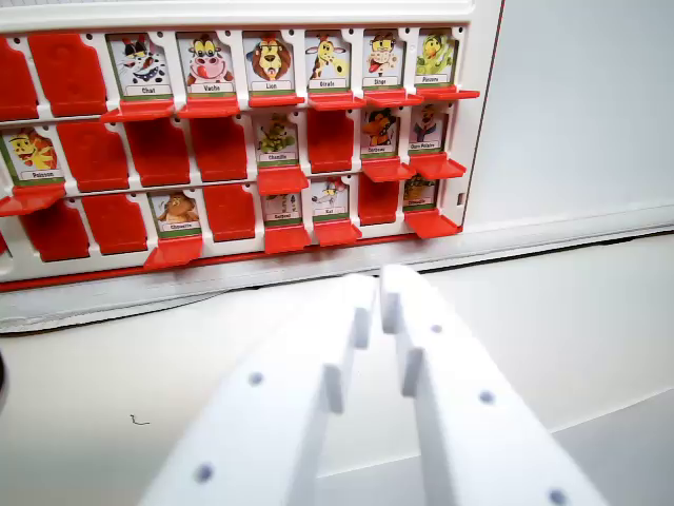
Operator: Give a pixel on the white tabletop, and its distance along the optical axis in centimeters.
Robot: (569, 317), 28.5 centimeters
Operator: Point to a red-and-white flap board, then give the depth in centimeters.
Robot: (480, 115), 22.9 centimeters
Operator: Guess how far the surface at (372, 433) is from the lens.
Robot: 24.1 centimeters.
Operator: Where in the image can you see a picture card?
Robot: (277, 139)
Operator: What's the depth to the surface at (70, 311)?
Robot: 22.5 centimeters.
